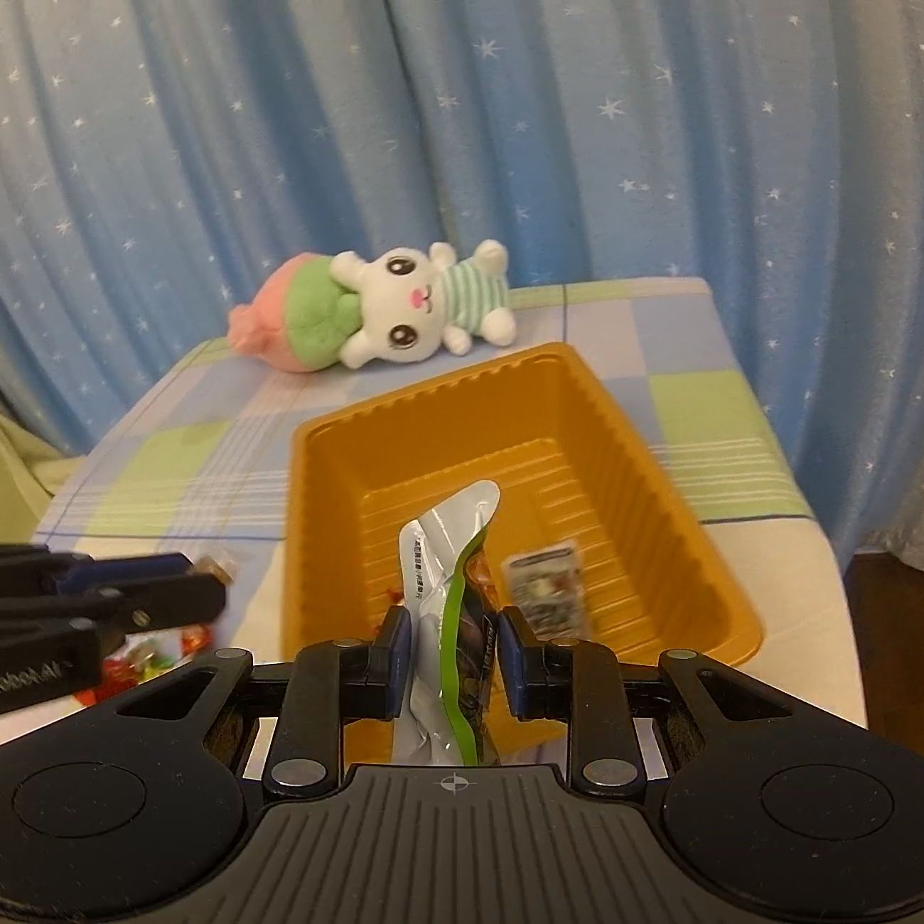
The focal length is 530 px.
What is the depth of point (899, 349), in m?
0.53
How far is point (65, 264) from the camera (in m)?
0.78
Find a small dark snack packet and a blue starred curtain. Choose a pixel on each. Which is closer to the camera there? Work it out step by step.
Small dark snack packet: pixel (548, 591), depth ~ 28.2 cm
Blue starred curtain: pixel (171, 178), depth ~ 65.5 cm
Compare the depths: 28.2 < 65.5
Answer: small dark snack packet
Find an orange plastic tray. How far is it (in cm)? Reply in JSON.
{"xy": [683, 512], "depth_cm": 24.2}
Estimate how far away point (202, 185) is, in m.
0.67
